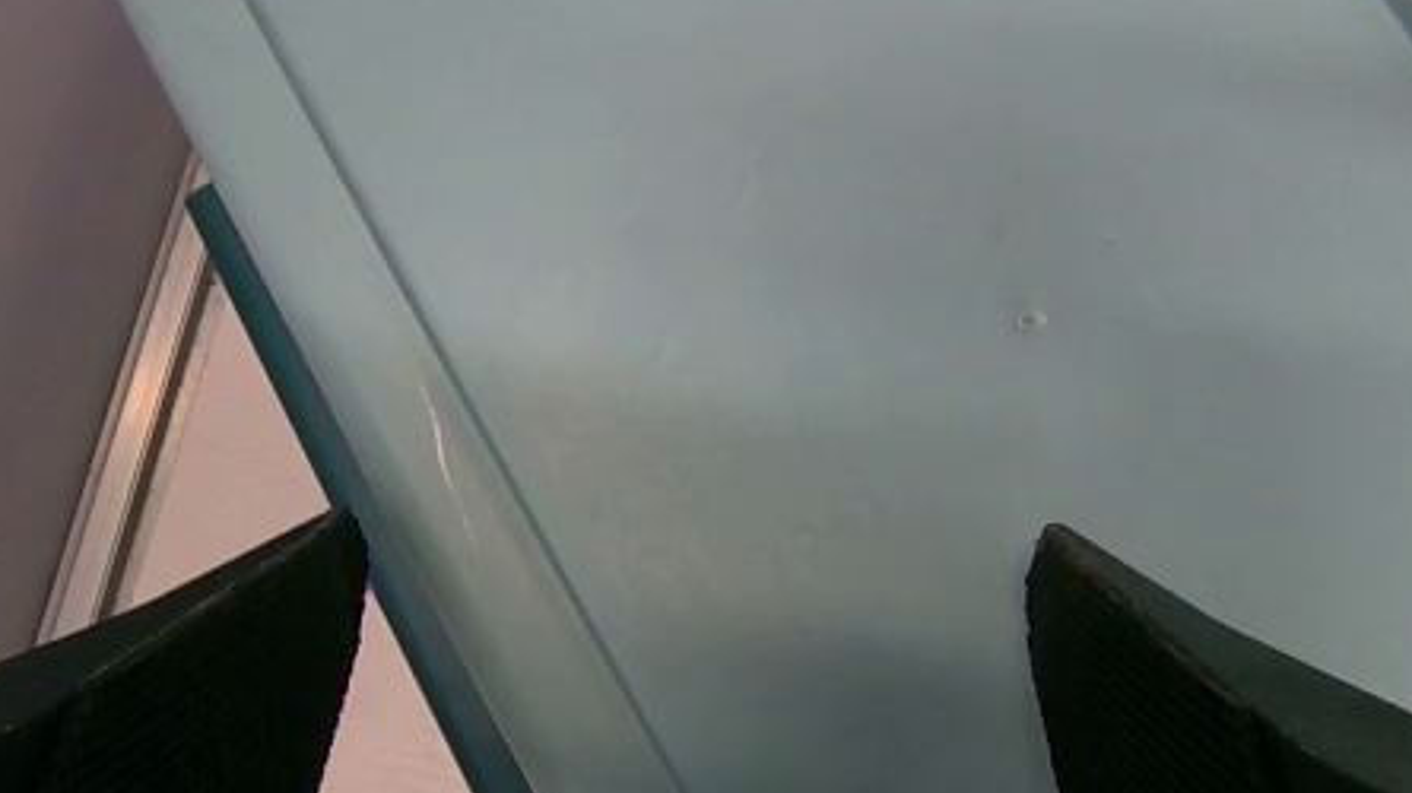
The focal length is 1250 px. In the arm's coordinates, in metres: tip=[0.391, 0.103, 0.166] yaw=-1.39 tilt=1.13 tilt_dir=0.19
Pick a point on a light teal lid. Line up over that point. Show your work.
Light teal lid: pixel (934, 163)
Going straight down, the gripper lands at: (688, 542)
Offset right in the picture ≈ 0.030 m
Offset up in the picture ≈ 0.049 m
Picture right, in the arm's axes = (cos(yaw), sin(yaw)) = (cos(-1.39), sin(-1.39)) = (0.180, -0.984)
Picture up, in the arm's axes = (-sin(yaw), cos(yaw)) = (0.984, 0.180)
Move = offset right × picture right + offset up × picture up = 0.030 × (0.180, -0.984) + 0.049 × (0.984, 0.180) = (0.054, -0.021) m
Target = tip + move = (0.391, 0.103) + (0.054, -0.021) = (0.445, 0.082) m
Distance to move = √(0.054² + (-0.021)²) = 0.058 m
Already lined up (within 0.02 m)? 0.058 ≥ 0.02, so no
